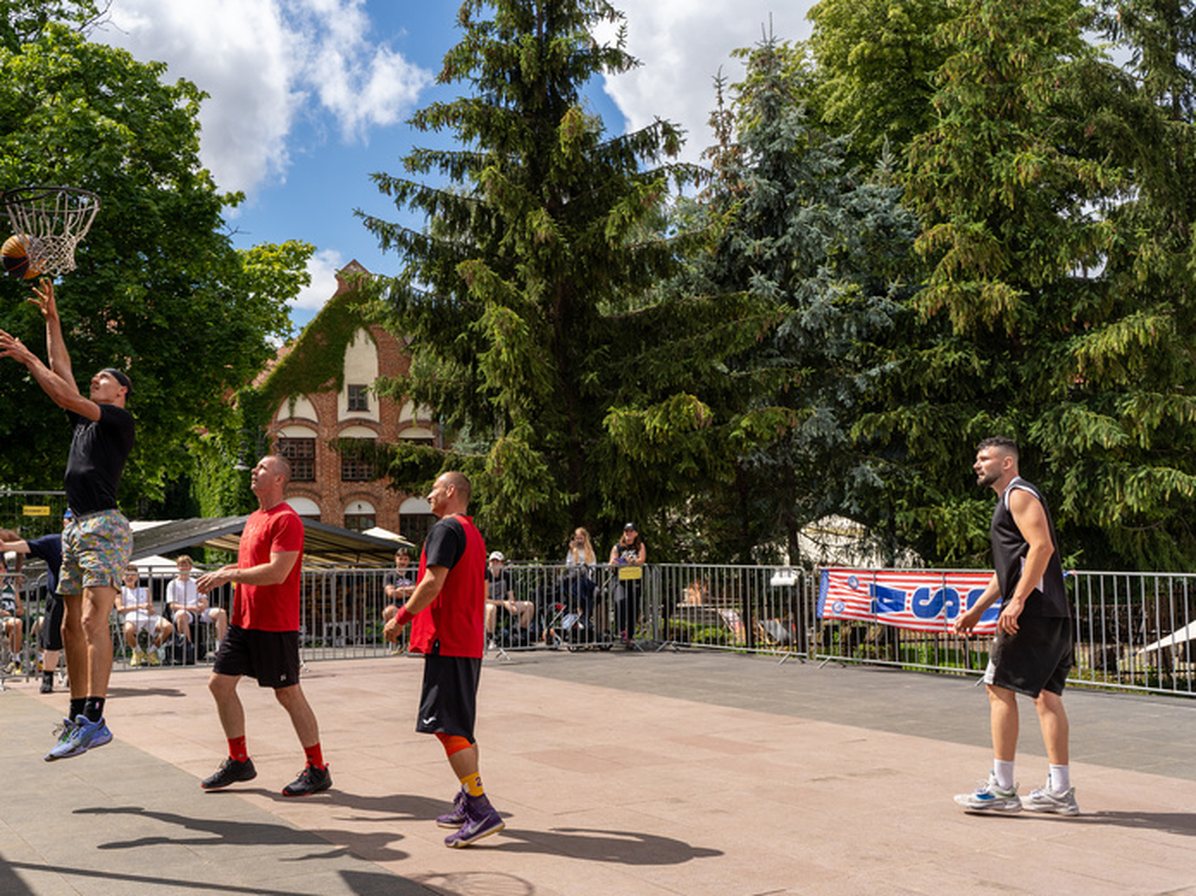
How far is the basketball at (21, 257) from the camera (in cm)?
652.7
